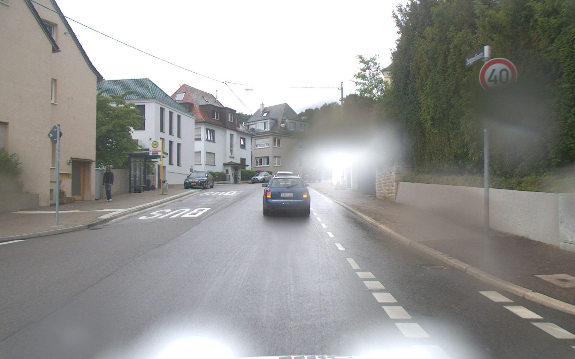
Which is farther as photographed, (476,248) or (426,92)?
(426,92)

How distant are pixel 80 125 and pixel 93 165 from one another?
232 centimetres

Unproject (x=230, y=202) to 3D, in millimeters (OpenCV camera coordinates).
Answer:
(-3014, 1213, 23655)

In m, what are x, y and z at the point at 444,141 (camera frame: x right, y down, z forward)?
(5.31, -1.15, 16.89)

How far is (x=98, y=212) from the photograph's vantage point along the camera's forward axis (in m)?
18.2

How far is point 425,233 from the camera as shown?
1159 centimetres

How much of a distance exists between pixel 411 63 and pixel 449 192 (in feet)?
17.8

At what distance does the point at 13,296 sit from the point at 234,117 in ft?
213

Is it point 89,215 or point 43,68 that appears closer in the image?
point 89,215

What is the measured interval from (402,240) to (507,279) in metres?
4.50

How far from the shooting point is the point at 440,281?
23.6 feet

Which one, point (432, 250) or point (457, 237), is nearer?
point (432, 250)

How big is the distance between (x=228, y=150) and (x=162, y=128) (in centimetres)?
2066

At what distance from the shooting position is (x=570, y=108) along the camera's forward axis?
9.42 metres

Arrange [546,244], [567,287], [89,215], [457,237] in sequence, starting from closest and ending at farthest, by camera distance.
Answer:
[567,287] → [546,244] → [457,237] → [89,215]

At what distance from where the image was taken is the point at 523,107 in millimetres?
11492

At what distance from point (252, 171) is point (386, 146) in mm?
51740

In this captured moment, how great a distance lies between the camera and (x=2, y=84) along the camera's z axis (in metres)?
20.0

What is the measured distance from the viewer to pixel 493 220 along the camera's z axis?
40.2 feet

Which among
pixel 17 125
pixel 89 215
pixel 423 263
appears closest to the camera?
pixel 423 263

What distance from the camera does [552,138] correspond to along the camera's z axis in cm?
1039

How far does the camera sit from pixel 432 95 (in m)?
16.8

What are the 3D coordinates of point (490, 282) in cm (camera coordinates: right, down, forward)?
(311, 158, 757)
